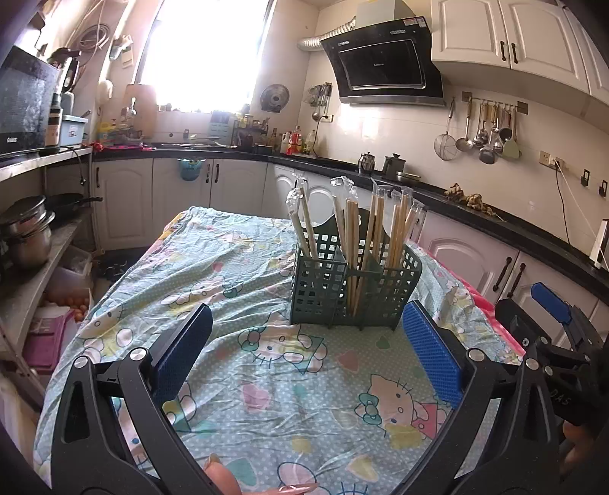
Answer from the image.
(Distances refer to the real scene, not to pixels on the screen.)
The point at (421, 170) and the point at (143, 215): distance? A rough figure will do. 6 ft
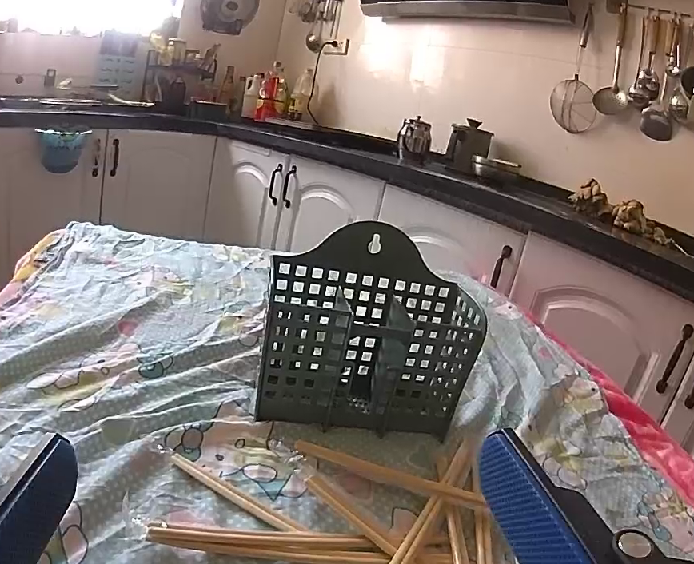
The point at (94, 21) and the point at (15, 291): distance? A rough figure will do. 6 ft
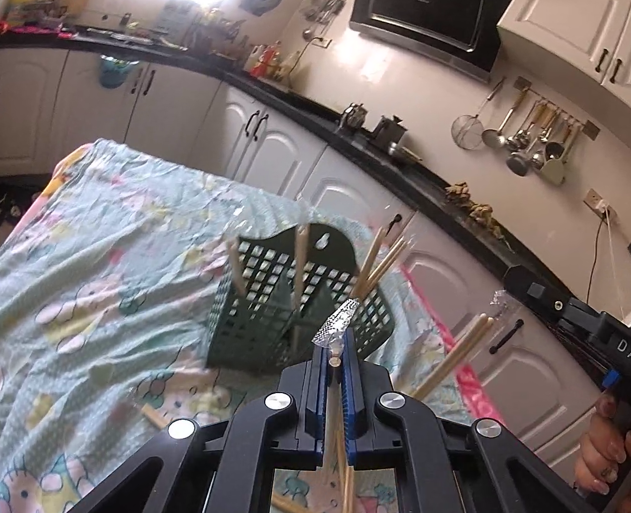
The point at (367, 311) and the point at (419, 119): distance? A rough figure will do. 4 ft
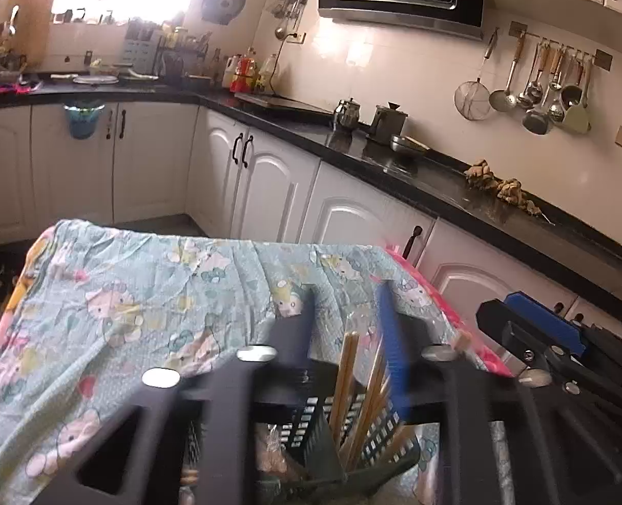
The point at (127, 362) and the point at (425, 135): distance? A rough figure will do. 4 ft
